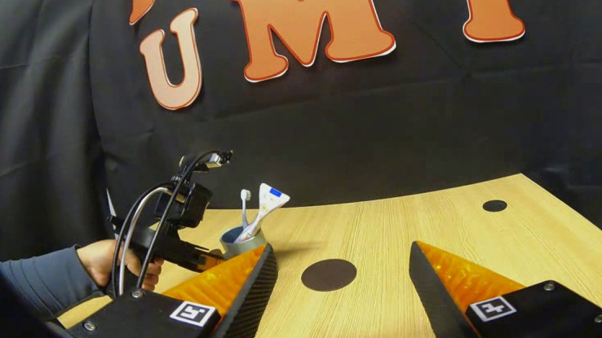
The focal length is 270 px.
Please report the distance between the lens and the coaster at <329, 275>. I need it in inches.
Somewhere near 15 in.
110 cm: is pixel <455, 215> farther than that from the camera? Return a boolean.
False
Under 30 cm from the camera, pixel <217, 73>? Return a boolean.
False
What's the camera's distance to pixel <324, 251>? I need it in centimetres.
I'd estimate 47 cm.
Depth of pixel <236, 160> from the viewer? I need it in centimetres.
73 cm, roughly.
